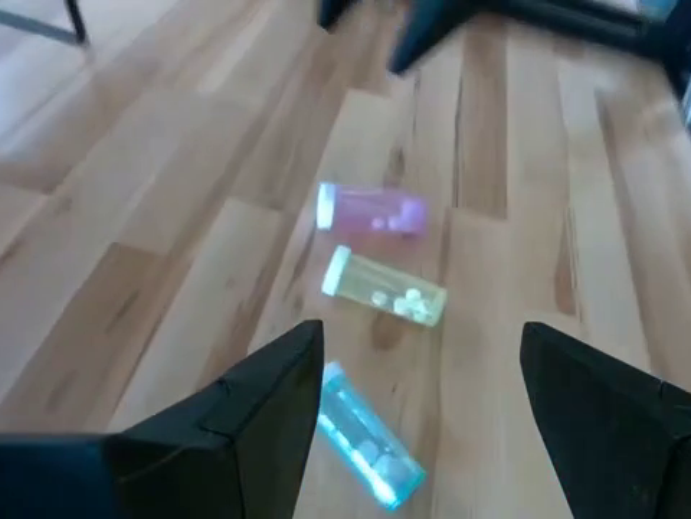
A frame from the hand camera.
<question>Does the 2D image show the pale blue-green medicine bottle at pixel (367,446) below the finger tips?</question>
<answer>Yes.</answer>
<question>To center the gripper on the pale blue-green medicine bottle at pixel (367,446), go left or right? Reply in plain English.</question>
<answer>Measured against the claw, the pale blue-green medicine bottle at pixel (367,446) lies left.</answer>
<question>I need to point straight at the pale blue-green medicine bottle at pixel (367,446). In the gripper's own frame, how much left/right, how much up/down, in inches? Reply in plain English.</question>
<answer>The in-plane displacement from the gripper axis to the pale blue-green medicine bottle at pixel (367,446) amounts to 0.8 inches to the left and 3.4 inches down.</answer>
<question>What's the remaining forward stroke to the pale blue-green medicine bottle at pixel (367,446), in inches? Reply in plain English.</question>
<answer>The approach depth from the fingertips to the pale blue-green medicine bottle at pixel (367,446) is about 2.5 inches.</answer>
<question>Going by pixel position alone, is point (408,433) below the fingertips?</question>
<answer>Yes.</answer>
